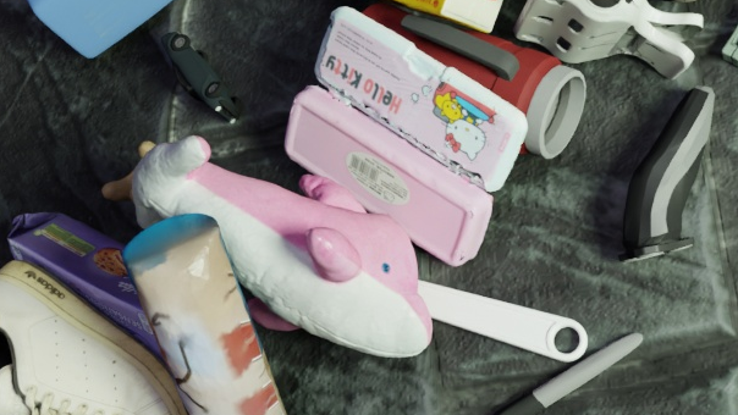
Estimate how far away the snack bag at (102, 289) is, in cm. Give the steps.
Edges: (7, 243), (160, 350)
True span across the line of sight ≈ 16.0 cm
Apparent span = √((160 - 7)² + (350 - 243)²) = 187 px
Focal length ≈ 1120 px
Depth = focal length × true span / apparent span = 1120 × 16.0 / 187 = 95.8 cm
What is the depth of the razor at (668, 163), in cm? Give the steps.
Edges: (692, 88), (665, 254)
True span across the line of sight ≈ 13.3 cm
Apparent span = √((692 - 665)² + (254 - 88)²) = 168 px
Depth = focal length × true span / apparent span = 1120 × 13.3 / 168 = 88.7 cm
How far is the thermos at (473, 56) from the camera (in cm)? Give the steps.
Edges: (377, 3), (555, 157)
True span across the line of sight ≈ 19.8 cm
Apparent span = √((555 - 377)² + (157 - 3)²) = 235 px
Depth = focal length × true span / apparent span = 1120 × 19.8 / 235 = 94.4 cm
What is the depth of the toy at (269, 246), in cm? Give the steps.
Edges: (131, 199), (423, 298)
True span across the line of sight ≈ 24.4 cm
Apparent span = √((423 - 131)² + (298 - 199)²) = 308 px
Depth = focal length × true span / apparent span = 1120 × 24.4 / 308 = 88.7 cm
